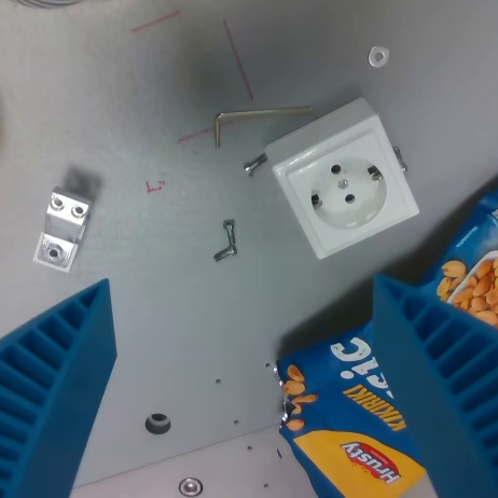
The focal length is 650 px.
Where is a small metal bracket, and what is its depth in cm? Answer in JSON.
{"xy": [63, 230], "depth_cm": 38.2}
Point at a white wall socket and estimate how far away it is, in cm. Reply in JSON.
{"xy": [344, 178], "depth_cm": 36.6}
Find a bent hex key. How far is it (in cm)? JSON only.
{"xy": [256, 112], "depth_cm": 38.2}
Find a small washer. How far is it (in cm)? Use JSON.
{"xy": [378, 56], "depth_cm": 37.2}
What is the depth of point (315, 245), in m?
0.366
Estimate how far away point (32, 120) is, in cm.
38.1
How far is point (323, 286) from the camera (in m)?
0.431
